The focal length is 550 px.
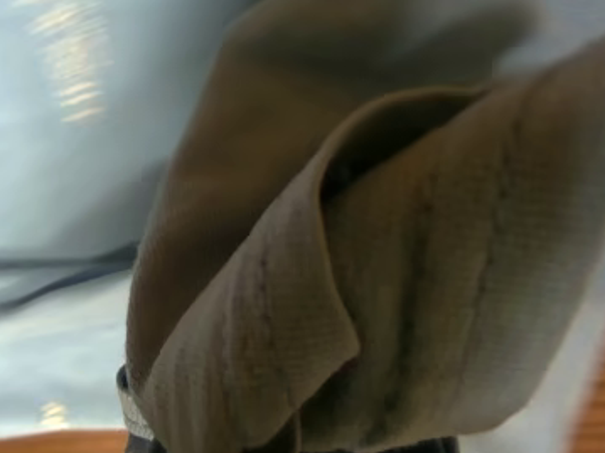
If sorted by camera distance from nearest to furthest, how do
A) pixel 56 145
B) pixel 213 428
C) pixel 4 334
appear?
pixel 213 428, pixel 56 145, pixel 4 334

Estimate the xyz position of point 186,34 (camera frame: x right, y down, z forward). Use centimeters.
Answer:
(-2.9, -4.8, 13.6)

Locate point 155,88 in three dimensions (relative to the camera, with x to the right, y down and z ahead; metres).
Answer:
(-0.039, -0.037, 0.143)

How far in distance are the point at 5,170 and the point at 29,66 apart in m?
0.035

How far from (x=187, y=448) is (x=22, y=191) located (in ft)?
0.393

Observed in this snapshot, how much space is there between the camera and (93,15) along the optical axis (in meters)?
0.132

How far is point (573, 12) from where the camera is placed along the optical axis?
5.38 inches

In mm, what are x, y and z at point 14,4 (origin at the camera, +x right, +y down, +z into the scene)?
(-72, -56, 129)

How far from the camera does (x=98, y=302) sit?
18.4 centimetres

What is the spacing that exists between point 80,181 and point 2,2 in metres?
0.052

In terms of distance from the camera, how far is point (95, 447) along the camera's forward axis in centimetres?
23.2

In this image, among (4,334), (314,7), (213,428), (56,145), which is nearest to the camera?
(213,428)

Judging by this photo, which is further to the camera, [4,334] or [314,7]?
[4,334]

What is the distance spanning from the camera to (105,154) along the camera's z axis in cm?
15.3

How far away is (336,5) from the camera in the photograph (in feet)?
0.391

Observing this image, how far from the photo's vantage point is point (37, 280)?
17.8 cm

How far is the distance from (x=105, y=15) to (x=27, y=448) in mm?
201

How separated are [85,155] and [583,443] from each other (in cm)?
22.1

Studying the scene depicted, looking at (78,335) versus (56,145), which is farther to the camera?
(78,335)

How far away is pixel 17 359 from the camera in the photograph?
0.200 meters

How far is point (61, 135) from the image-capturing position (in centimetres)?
14.9

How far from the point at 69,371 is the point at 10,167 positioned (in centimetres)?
9.0
